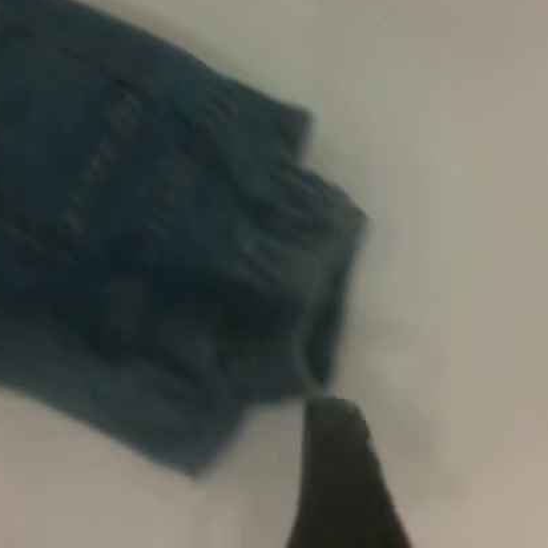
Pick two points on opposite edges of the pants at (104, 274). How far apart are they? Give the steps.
True span: about 22.1 cm
Edge pixels: (52, 404), (194, 57)
Span in pixels = sqrt((194 - 52)^2 + (404 - 57)^2) = 375 px
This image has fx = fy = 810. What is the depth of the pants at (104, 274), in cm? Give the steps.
Depth = focal length * true span / span in pixels = 810 * 22.1 / 375 = 47.7 cm
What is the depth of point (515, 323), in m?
0.481
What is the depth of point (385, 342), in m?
0.477
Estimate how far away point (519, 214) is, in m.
0.489
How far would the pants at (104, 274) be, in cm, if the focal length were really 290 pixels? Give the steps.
Depth = focal length * true span / span in pixels = 290 * 22.1 / 375 = 17.1 cm
